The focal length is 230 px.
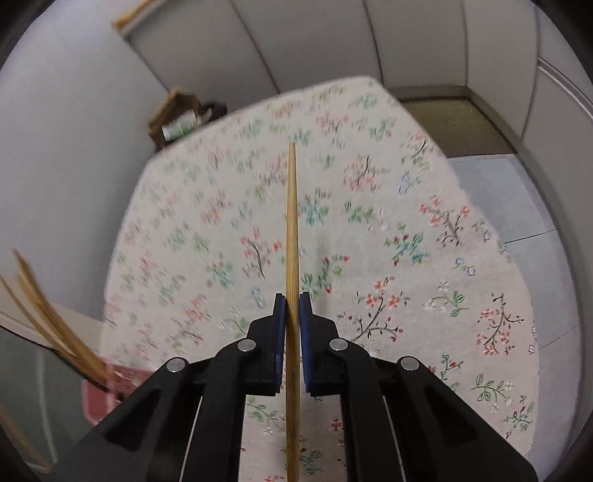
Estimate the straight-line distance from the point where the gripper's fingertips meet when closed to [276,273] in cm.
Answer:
10.4

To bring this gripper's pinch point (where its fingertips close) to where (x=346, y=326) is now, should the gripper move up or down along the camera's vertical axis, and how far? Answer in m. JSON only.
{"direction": "down", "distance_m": 0.032}

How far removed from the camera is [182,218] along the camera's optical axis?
0.33 meters

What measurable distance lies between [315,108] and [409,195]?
23.0cm

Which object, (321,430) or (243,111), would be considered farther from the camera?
(243,111)

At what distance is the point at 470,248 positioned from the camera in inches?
6.56

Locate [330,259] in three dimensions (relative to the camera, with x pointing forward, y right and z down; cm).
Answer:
(21.7, 3.7, 1.3)

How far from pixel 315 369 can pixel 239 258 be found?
0.648ft

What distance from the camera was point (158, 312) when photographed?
10.30 inches

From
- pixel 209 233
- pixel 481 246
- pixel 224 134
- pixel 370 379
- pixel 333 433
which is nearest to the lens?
pixel 370 379

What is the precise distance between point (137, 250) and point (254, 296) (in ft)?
0.85

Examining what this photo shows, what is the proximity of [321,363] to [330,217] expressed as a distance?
0.18 m

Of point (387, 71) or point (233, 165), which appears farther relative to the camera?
point (387, 71)

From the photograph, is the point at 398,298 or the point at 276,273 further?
the point at 276,273

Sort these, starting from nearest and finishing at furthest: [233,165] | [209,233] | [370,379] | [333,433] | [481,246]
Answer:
[370,379], [333,433], [481,246], [209,233], [233,165]

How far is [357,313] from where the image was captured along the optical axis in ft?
0.61

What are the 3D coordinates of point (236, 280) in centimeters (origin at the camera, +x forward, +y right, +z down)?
(24.3, -6.1, 3.8)

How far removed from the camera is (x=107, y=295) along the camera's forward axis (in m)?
0.32

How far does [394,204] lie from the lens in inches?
8.57

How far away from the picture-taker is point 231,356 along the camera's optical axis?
72mm

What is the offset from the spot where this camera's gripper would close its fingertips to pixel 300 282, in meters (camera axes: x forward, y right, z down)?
(0.088, 0.007, -0.001)

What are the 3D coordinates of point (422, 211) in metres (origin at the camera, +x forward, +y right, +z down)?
(0.202, 0.131, -0.034)

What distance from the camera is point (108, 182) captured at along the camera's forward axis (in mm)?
461

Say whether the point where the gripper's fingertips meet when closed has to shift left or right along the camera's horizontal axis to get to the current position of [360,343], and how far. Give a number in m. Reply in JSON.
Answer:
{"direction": "right", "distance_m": 0.055}

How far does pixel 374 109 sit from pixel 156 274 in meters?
0.41

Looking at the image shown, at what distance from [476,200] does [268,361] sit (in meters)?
0.68

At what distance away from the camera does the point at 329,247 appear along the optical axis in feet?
0.73
